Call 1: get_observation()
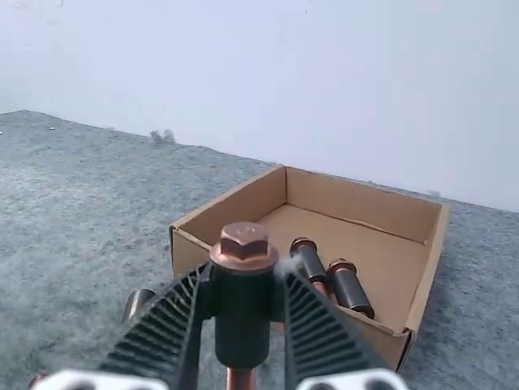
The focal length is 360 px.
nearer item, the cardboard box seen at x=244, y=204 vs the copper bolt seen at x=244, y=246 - the copper bolt
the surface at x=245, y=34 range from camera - 42.2 cm
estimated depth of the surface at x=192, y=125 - 49.8 cm
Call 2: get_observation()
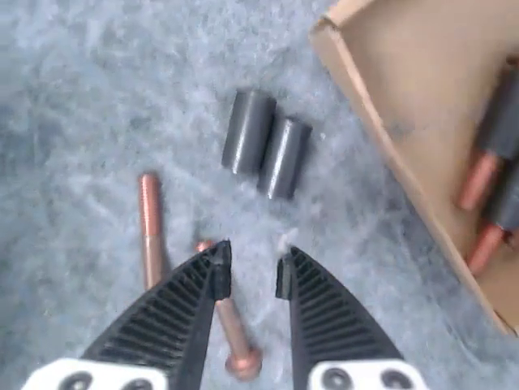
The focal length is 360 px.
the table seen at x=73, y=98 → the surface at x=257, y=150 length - 8.6 cm
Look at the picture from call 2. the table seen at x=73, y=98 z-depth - 16.3 cm
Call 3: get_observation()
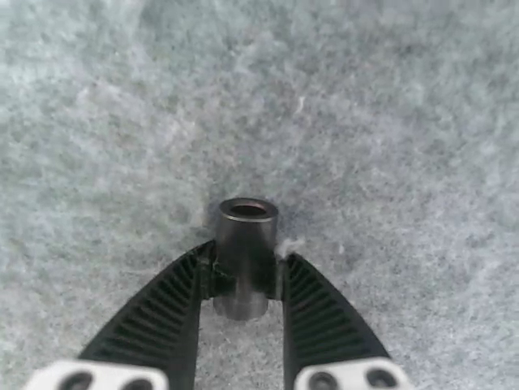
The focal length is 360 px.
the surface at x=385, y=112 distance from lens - 11.4 cm
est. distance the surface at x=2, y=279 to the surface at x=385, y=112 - 14.3 cm
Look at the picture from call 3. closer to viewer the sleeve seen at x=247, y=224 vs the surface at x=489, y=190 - the sleeve seen at x=247, y=224
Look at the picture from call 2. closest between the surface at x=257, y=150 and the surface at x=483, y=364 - the surface at x=257, y=150
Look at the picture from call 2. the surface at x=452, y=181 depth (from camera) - 17.3 cm
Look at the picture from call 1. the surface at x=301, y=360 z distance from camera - 8.1 cm
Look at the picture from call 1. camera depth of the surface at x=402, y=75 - 37.5 cm
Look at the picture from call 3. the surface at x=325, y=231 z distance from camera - 12.7 cm
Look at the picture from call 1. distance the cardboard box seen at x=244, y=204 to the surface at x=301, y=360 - 22.0 cm
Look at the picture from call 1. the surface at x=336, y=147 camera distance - 43.0 cm
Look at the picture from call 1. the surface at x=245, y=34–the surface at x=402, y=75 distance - 18.1 cm
